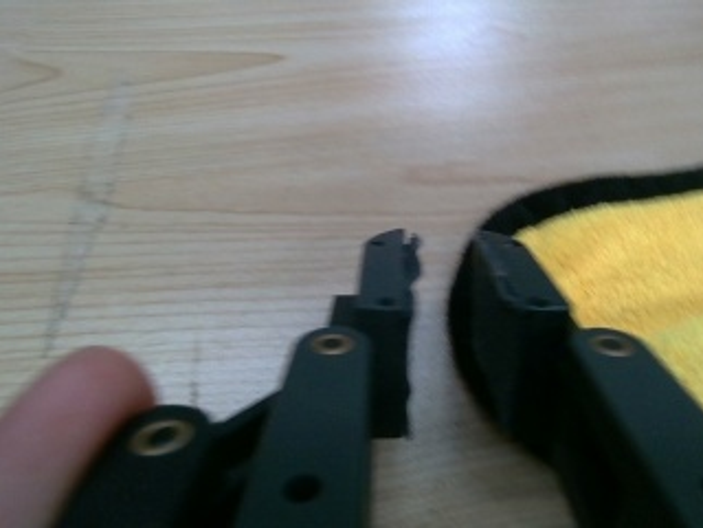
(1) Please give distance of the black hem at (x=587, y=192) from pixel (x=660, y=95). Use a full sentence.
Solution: Measured point to point, the black hem at (x=587, y=192) and pixel (x=660, y=95) are 0.054 metres apart.
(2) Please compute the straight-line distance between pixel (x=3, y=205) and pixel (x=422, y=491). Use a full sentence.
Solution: From pixel (x=3, y=205) to pixel (x=422, y=491) it is 0.133 metres.
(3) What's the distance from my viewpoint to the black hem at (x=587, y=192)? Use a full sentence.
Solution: The photo places the black hem at (x=587, y=192) at a depth of 0.133 metres.
